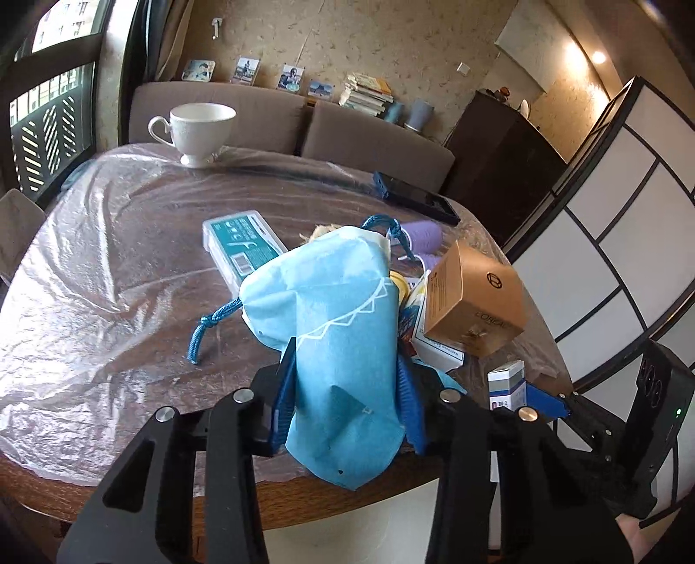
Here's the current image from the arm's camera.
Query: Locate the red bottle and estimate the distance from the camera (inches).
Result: I can't find the red bottle in this picture.
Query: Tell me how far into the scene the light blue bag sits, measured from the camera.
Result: It's roughly 3.8 in from the lens.
